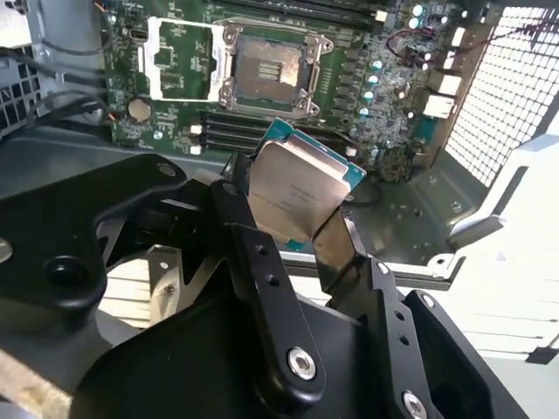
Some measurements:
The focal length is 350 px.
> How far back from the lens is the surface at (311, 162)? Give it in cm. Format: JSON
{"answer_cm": 13.7}
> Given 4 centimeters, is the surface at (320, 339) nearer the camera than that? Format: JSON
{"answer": false}
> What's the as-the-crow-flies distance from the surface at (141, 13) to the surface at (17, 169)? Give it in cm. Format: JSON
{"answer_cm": 16.3}
